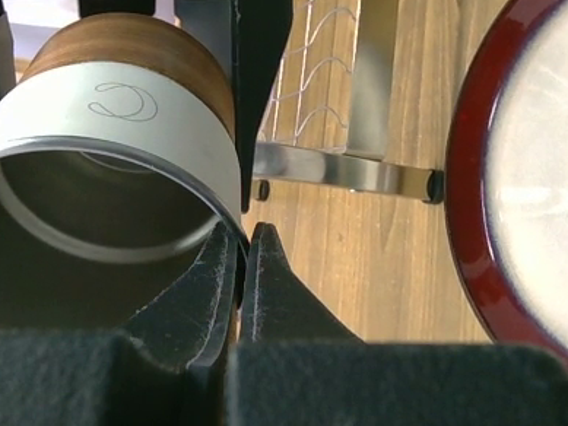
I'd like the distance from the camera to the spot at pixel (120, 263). 17.3cm
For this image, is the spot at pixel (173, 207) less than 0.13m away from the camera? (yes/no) no
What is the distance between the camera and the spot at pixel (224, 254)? 11.9cm
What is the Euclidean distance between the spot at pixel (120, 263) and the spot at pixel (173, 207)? 2.3cm
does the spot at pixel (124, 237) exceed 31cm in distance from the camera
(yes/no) no
